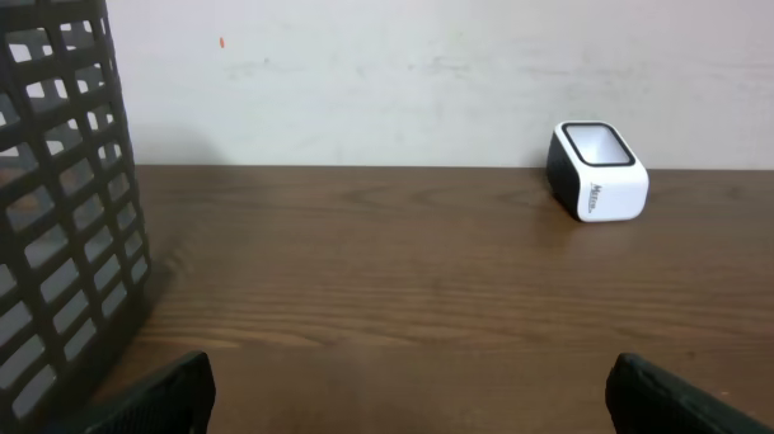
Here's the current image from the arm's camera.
The approach-axis offset between the TCP and the grey slatted basket located at (74, 258) is 0.139 meters.
In the photo, the grey slatted basket located at (74, 258) is found to the left of the gripper.
